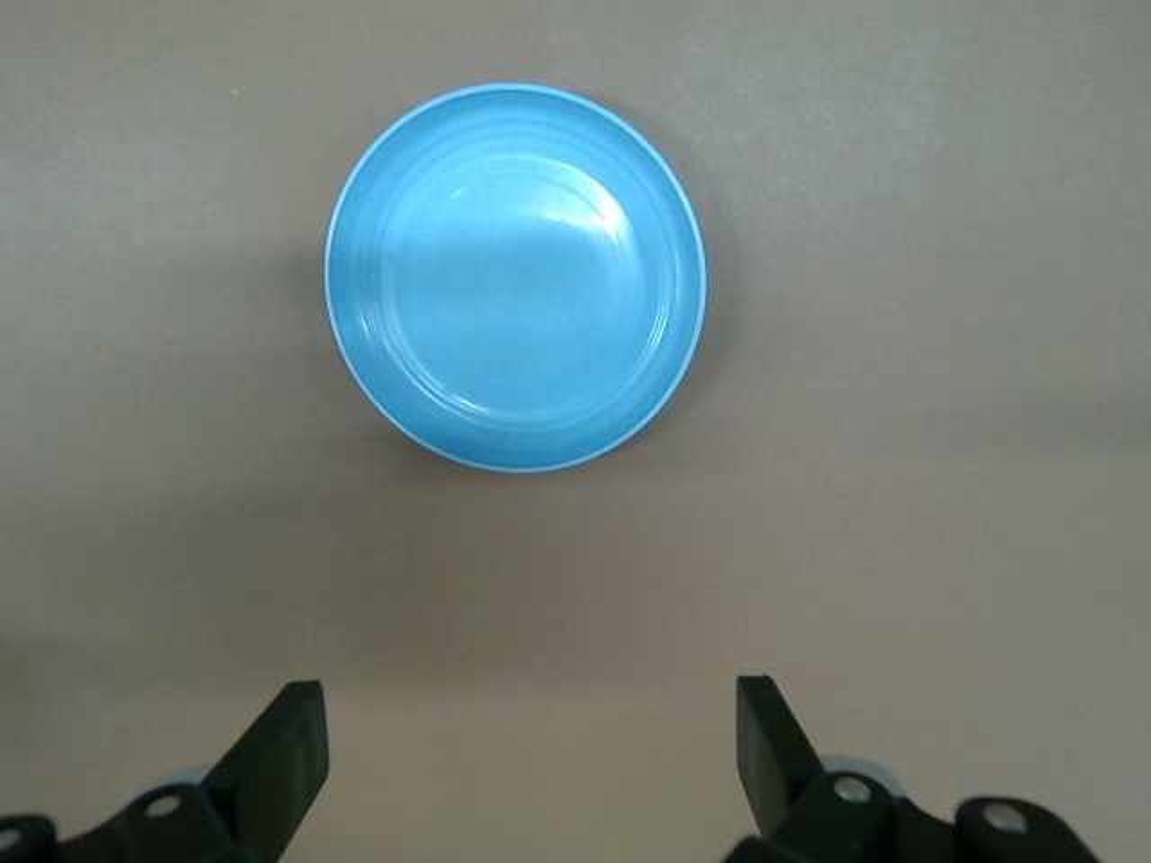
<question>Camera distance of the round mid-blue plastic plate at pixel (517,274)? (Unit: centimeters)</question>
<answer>Roughly 37.3 cm.</answer>
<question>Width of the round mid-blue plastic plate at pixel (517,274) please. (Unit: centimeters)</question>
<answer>roughly 19.5 cm</answer>
